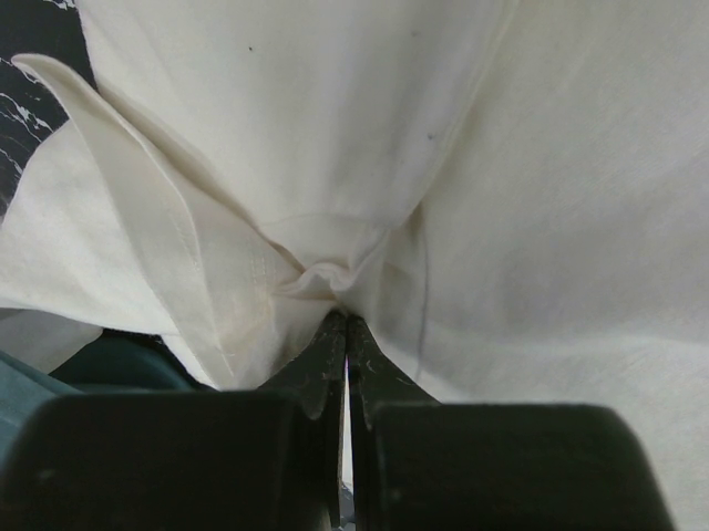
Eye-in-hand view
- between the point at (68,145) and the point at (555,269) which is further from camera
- the point at (68,145)
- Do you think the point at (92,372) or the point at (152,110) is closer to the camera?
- the point at (152,110)
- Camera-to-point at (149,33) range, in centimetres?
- 12.4 cm
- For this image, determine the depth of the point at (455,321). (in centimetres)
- 12.6 cm
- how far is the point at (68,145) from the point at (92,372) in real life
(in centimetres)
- 22.0 cm
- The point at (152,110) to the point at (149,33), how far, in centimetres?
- 2.8 cm
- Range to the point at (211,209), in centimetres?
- 15.2 cm
